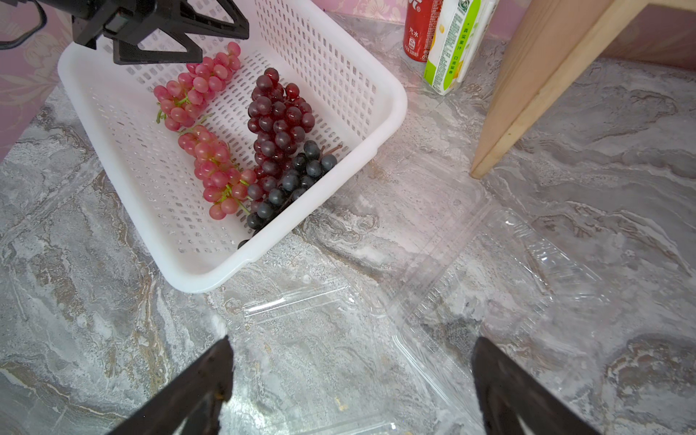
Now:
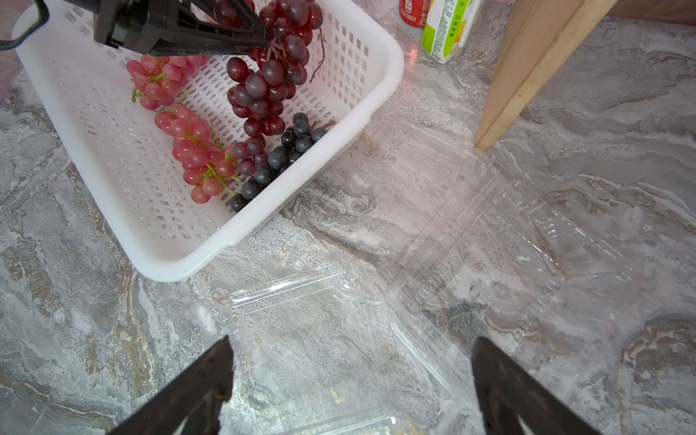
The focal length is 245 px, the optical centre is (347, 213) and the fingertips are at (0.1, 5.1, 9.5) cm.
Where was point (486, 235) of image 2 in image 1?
[481, 255]
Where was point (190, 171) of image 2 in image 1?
[209, 189]
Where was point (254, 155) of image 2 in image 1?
[268, 176]
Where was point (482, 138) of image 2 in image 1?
[477, 166]
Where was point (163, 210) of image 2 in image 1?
[187, 226]
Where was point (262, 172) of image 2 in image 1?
[276, 193]
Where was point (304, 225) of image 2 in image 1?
[312, 241]
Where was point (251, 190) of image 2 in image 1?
[265, 210]
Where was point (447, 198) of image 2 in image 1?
[446, 219]
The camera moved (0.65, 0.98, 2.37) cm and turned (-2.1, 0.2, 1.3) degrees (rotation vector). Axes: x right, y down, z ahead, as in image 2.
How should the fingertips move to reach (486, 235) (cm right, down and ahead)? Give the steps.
Same point in image 1: (481, 255)
Lens distortion: small
With the camera's turn undone = (481, 255) rotated by (2.1, -0.2, -1.3) degrees = (480, 243)
Shift in y = 243 − 235 = 8 px, too small to triangulate
Depth ≈ 26.3 cm
Right of the camera ≈ 14.9 cm
Down from the camera ≈ 2.2 cm
Offset = (right, down, depth) − fingertips = (14.9, 2.2, 26.3) − (0.1, 5.1, 9.5) = (14.8, -2.9, 16.8) cm
Between the fingers? no
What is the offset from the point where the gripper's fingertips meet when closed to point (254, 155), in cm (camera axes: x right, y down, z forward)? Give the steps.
Same point in image 1: (268, 176)
Lens distortion: small, but non-square pixels can throw off triangulation
Depth ≈ 27.4 cm
Right of the camera ≈ -10.5 cm
Down from the camera ≈ -6.0 cm
Offset = (right, down, depth) − fingertips = (-10.5, -6.0, 27.4) − (0.1, 5.1, 9.5) = (-10.6, -11.1, 17.9) cm
Between the fingers? no
